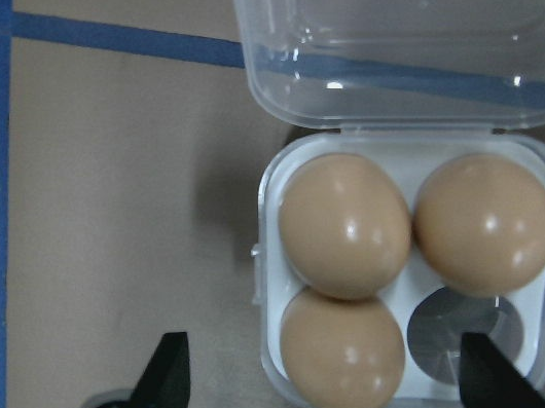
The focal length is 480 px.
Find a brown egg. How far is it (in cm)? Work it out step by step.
Pixel: (341, 346)
Opposite edges: (280, 347), (403, 364)
Size in the image = sqrt((403 - 280)^2 + (364 - 347)^2) = 124 px
True size: about 4.0 cm
Depth = focal length * true size / size in the image = 480 * 4.0 / 124 = 15.5 cm
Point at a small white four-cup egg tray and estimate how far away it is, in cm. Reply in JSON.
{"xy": [408, 156], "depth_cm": 16.5}
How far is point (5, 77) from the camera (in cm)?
20.2
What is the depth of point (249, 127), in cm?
19.6
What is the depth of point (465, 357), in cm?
13.6
